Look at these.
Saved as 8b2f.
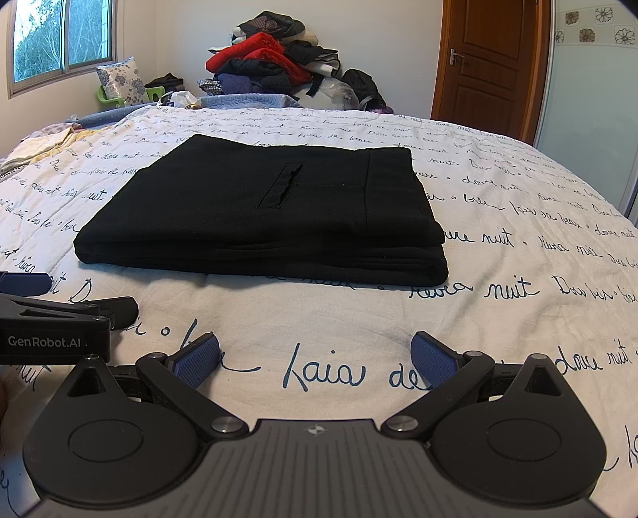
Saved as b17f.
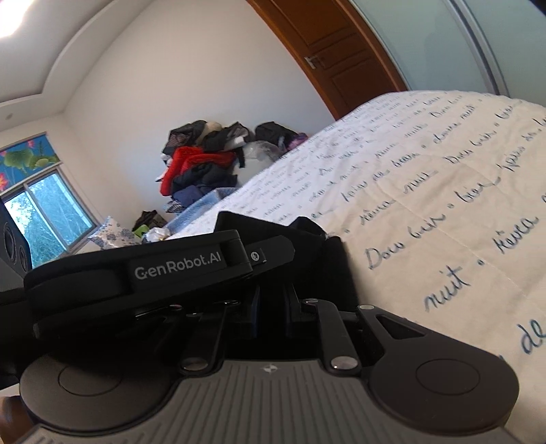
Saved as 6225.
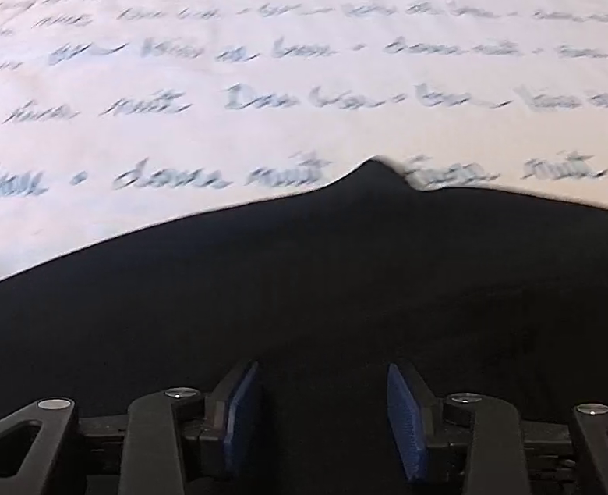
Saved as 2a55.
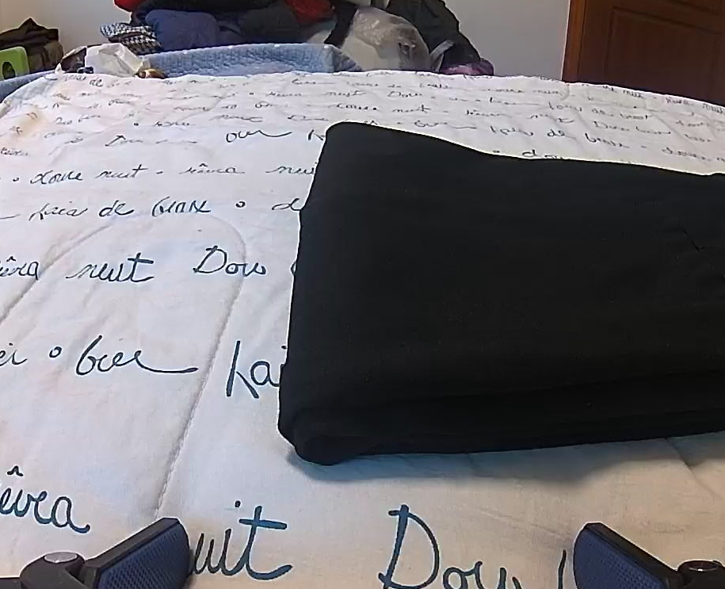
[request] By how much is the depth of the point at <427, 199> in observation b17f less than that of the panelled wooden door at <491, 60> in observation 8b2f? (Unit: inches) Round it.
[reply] 55
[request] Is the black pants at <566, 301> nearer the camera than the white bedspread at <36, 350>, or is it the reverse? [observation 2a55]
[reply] black pants
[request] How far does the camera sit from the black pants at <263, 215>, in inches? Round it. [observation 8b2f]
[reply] 7
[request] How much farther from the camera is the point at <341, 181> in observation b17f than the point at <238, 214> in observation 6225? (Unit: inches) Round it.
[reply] 4
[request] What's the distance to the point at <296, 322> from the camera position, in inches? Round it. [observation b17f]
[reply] 3
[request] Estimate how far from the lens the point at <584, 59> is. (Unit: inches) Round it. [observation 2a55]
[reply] 86
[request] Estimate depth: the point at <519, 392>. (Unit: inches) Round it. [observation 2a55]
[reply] 6
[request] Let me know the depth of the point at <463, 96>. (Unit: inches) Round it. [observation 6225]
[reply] 12
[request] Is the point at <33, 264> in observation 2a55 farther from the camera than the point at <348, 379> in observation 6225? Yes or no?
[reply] Yes
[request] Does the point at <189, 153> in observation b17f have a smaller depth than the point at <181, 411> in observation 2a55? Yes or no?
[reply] No
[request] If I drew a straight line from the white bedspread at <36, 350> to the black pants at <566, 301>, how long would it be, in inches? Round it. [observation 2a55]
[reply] 7
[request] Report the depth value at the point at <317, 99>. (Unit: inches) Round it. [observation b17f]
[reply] 84
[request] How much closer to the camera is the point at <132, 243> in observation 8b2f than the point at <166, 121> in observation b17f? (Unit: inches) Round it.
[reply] 85
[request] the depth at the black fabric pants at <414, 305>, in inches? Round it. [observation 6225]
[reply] 7
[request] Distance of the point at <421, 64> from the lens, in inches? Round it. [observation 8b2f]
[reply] 71
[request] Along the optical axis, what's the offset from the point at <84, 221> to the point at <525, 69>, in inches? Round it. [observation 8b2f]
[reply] 50
